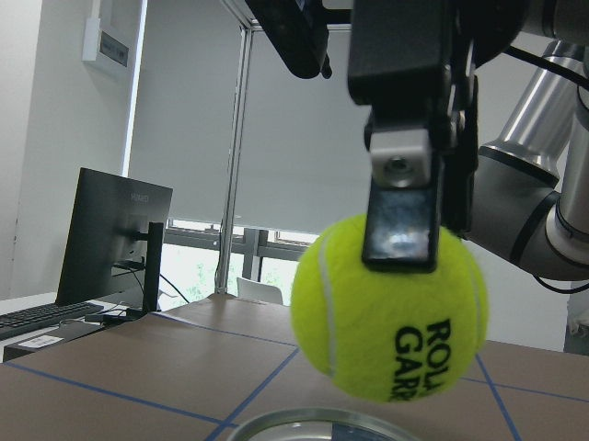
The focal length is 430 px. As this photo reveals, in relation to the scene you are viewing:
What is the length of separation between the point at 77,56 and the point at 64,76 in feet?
0.515

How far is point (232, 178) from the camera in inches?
56.11

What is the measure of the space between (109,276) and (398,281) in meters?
1.115

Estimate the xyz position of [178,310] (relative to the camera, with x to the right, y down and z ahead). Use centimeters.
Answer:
(-31.4, 23.7, 115.3)

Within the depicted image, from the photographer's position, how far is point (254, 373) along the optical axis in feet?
2.525

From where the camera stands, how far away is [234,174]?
4.681ft

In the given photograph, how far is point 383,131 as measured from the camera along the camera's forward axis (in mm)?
138

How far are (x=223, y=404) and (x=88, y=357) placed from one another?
0.282 metres

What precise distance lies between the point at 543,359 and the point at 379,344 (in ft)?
3.737

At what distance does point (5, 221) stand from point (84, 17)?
1.209 m

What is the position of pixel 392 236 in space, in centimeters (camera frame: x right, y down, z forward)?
(3.2, 0.5, 13.9)

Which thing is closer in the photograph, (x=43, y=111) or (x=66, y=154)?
(x=43, y=111)

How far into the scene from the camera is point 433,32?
12.7 centimetres

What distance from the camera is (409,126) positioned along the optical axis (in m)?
0.136

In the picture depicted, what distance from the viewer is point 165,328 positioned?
38.43 inches

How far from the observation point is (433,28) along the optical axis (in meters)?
0.127

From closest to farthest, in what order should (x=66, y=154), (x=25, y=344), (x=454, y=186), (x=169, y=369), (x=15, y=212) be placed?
(x=454, y=186) → (x=169, y=369) → (x=25, y=344) → (x=15, y=212) → (x=66, y=154)

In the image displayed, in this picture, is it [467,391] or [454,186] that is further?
[467,391]

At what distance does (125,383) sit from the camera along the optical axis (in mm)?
665

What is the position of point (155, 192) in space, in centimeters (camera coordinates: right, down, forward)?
(-43.5, -9.4, 134.3)

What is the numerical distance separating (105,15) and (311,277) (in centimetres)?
289.1

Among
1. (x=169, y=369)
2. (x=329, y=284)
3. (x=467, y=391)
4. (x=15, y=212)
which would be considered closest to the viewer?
(x=329, y=284)

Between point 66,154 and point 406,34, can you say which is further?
point 66,154
